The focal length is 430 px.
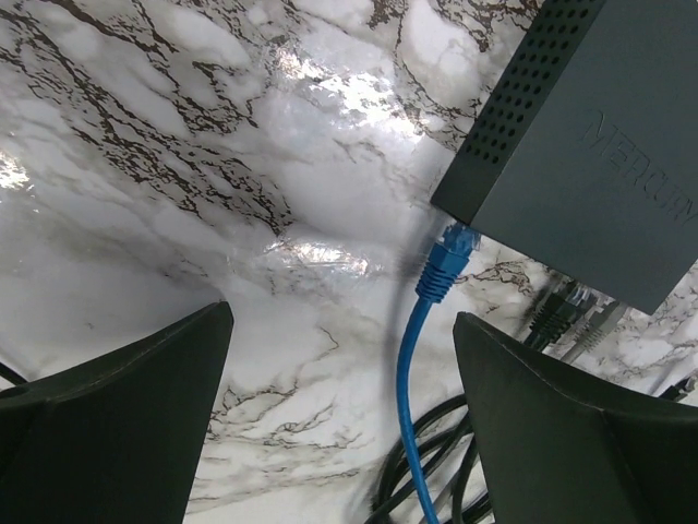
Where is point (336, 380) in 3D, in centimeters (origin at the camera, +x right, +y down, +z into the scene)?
(-0.7, 5.1, 19.3)

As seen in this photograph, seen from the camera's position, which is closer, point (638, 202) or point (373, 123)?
point (373, 123)

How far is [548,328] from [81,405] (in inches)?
7.98

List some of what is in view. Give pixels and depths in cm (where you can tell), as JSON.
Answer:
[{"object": "blue plug", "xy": [447, 262], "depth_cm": 16.3}, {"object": "switch", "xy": [589, 142], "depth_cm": 15.0}, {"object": "blue cable", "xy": [406, 382]}]

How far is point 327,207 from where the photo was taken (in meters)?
0.150

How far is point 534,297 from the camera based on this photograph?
223mm

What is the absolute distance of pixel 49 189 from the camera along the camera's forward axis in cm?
11.3

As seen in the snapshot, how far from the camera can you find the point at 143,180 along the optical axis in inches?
4.79

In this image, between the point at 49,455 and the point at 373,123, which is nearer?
the point at 49,455

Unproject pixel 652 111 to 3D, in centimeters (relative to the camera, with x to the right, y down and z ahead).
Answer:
(11.1, -5.7, 15.5)

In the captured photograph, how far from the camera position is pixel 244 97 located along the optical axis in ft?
0.400

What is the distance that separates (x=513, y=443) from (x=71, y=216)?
12.9cm

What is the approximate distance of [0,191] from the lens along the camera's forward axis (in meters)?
0.109

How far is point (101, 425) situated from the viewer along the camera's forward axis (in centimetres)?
8.2

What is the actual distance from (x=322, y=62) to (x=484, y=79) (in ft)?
0.200

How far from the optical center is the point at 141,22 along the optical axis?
0.104 meters

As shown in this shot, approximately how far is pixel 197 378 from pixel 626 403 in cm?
11.3
